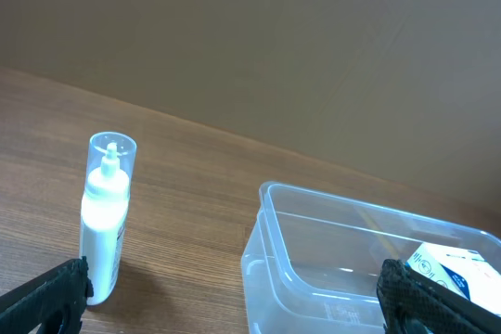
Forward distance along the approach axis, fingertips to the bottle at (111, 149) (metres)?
approximately 0.112 metres
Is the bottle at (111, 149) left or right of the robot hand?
left
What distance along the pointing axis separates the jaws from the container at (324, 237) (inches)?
approximately 8.1 inches
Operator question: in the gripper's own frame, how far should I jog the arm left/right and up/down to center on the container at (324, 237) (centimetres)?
10.2 centimetres right / 15.2 centimetres down
